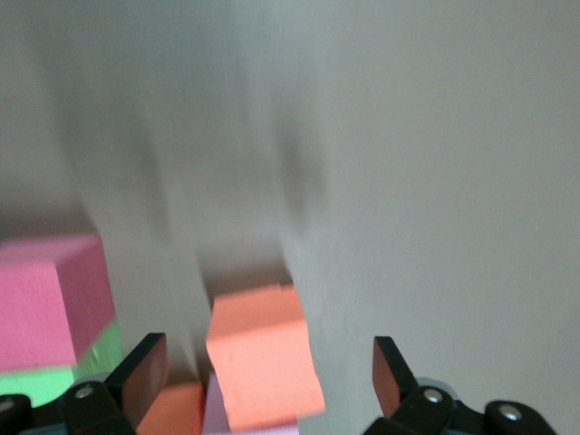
[request] If the pink block at (57, 307) were pushed sideways until it fit snugly against the orange block at (258, 344), which way would it travel in the photo, left or right?
[reply] right
[request] To tap the pink block at (57, 307) on the edge nearest to the gripper, which edge should the gripper aim for, left or right as seen by the camera?
[reply] right
